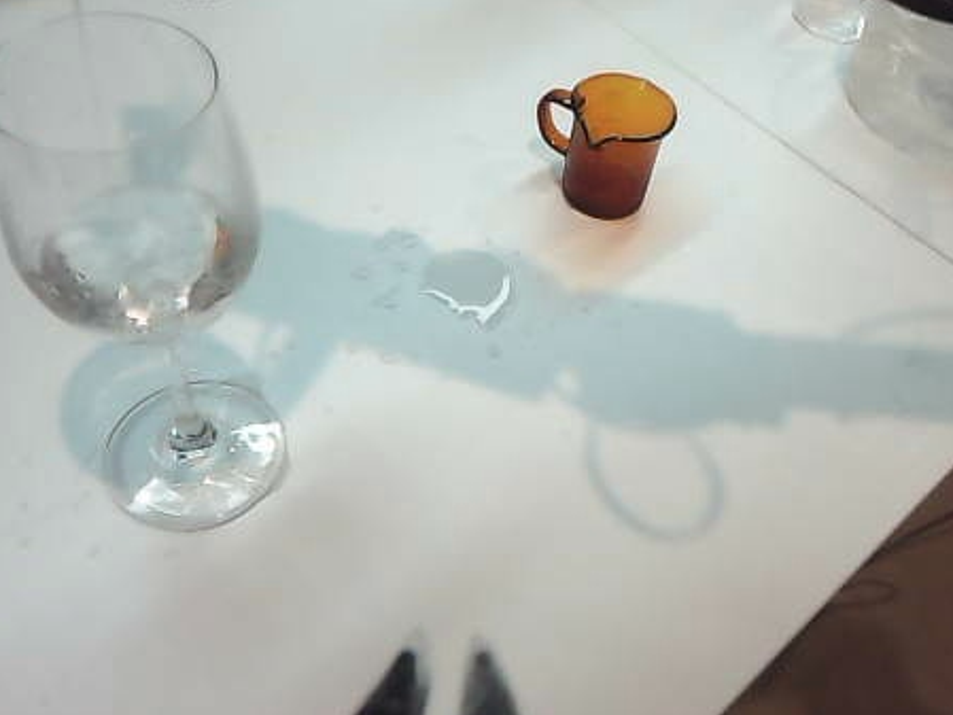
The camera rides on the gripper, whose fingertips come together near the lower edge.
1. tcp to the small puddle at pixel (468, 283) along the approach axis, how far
~0.383 meters
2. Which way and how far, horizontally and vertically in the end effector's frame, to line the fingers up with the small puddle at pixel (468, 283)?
0.031 meters left, 0.158 meters down
